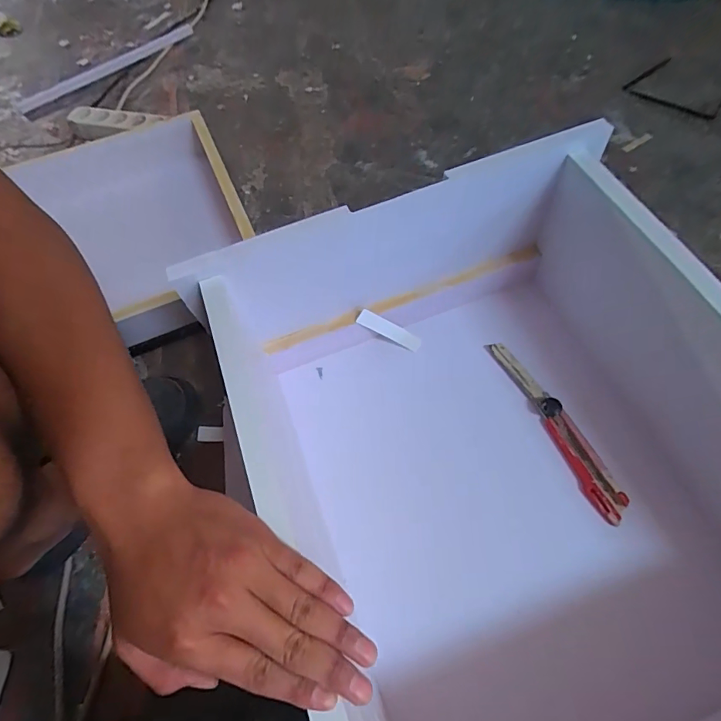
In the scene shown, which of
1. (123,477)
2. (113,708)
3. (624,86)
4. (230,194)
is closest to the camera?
(123,477)

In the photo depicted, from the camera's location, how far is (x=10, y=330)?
266 mm

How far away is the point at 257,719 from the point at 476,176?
0.525 metres

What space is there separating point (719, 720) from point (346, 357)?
481 mm

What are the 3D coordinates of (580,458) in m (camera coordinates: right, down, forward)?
(0.242, 0.108, 0.470)

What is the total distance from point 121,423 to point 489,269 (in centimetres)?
43.7

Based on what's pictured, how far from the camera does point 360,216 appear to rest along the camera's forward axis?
1.410 ft

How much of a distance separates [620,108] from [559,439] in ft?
2.278

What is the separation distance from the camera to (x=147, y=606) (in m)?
0.243

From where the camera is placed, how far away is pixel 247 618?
0.246 meters

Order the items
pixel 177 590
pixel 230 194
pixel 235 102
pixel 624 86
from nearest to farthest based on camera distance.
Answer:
1. pixel 177 590
2. pixel 230 194
3. pixel 624 86
4. pixel 235 102

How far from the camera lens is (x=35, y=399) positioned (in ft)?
0.903

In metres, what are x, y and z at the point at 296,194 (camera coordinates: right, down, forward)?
(-0.115, -0.297, 0.790)

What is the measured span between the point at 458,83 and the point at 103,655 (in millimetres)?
1056

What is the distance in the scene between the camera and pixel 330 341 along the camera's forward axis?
21.63 inches

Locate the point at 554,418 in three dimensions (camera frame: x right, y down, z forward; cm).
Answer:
(22.1, 6.6, 48.8)

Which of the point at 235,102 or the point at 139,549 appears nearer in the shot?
the point at 139,549

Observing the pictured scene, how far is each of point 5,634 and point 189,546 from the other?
0.404 metres

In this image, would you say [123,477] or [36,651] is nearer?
[123,477]

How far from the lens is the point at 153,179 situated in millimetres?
783

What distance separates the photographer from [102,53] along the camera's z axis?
3.903 ft

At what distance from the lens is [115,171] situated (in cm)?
78.6
